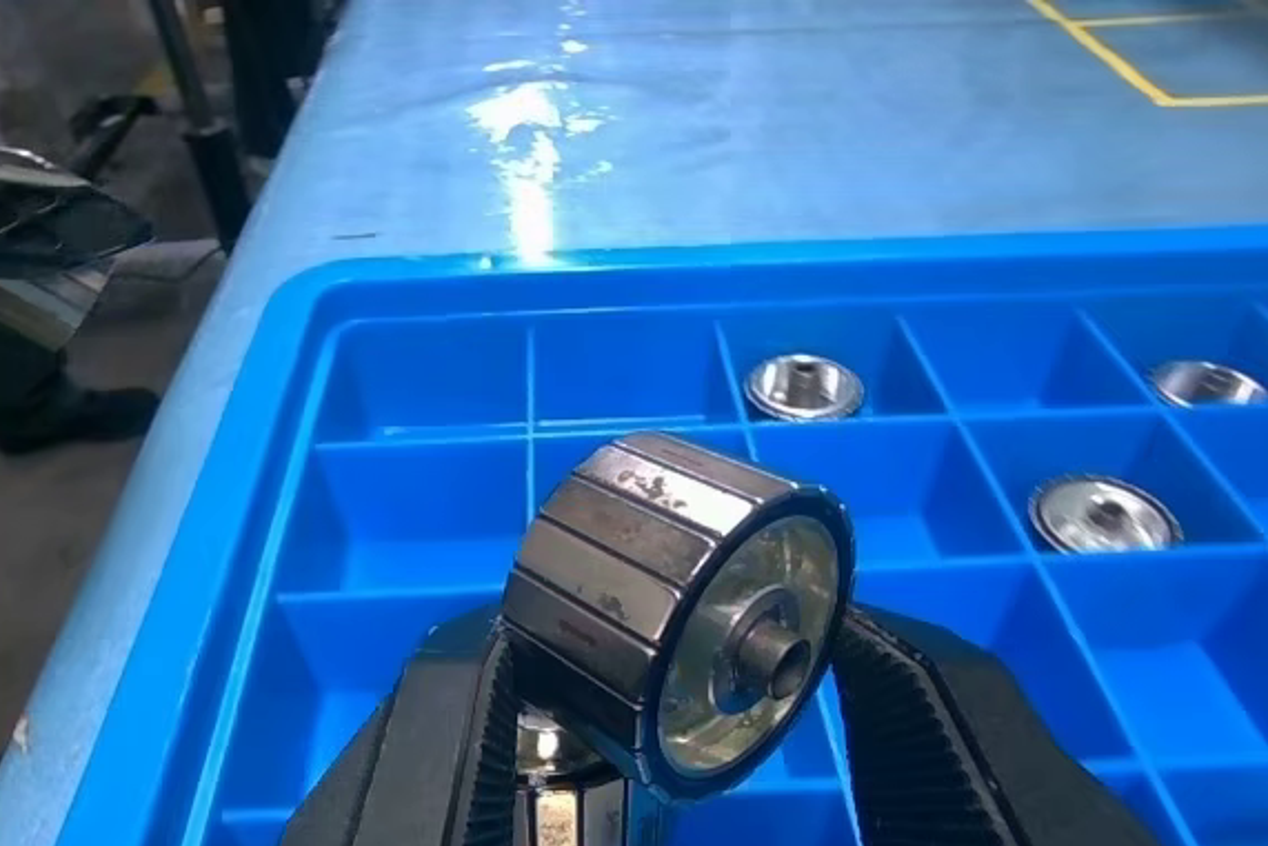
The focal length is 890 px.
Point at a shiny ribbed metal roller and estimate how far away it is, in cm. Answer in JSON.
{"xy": [680, 616], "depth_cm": 8.2}
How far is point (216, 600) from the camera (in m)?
0.158
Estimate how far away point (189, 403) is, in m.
0.281
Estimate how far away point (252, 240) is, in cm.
38.5
